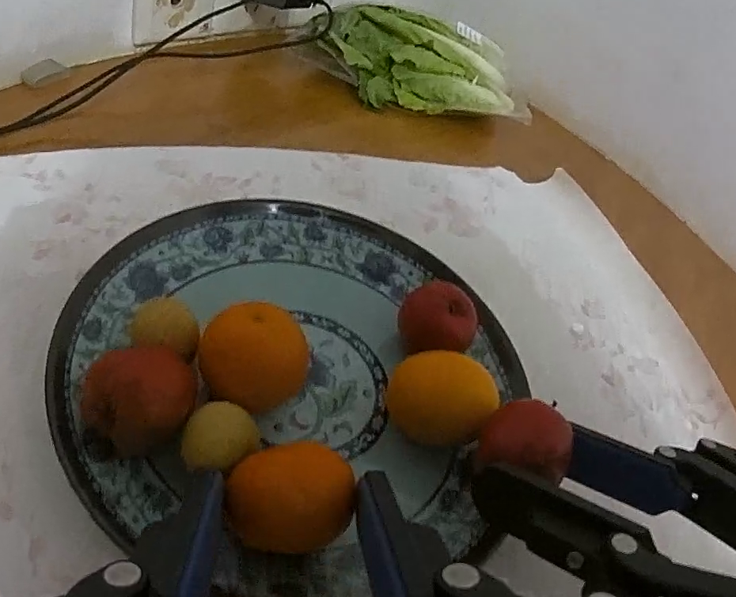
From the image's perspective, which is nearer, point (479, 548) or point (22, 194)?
point (479, 548)

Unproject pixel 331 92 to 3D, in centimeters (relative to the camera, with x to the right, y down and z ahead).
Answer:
(-2.6, -18.2, 39.8)

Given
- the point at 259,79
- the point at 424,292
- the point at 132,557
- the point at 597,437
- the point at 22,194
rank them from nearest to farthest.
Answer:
1. the point at 132,557
2. the point at 597,437
3. the point at 424,292
4. the point at 22,194
5. the point at 259,79

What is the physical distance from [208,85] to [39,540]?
1.147 feet

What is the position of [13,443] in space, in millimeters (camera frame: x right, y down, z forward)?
(-113, 45, 120)

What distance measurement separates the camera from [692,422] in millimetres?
234

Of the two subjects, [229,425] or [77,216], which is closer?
[229,425]

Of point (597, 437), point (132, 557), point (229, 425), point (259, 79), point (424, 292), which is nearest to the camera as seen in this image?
point (132, 557)

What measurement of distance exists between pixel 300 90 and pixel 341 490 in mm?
356

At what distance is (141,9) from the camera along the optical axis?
1.145ft

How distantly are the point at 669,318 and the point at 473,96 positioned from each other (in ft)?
0.84

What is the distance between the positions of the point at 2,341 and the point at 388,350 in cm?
15.3

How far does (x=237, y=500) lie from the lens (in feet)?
0.35

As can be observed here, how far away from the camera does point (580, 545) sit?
10.0cm

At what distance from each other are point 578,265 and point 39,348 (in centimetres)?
30.5

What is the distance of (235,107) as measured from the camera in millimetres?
332

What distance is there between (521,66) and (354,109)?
1.104ft

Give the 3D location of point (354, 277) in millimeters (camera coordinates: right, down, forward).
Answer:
(-6, -9, 216)

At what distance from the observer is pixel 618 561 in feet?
0.28

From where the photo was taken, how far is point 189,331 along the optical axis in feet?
0.48

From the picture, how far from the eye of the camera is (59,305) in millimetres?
164

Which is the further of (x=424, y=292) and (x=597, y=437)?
(x=424, y=292)

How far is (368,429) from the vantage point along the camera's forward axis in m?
0.17
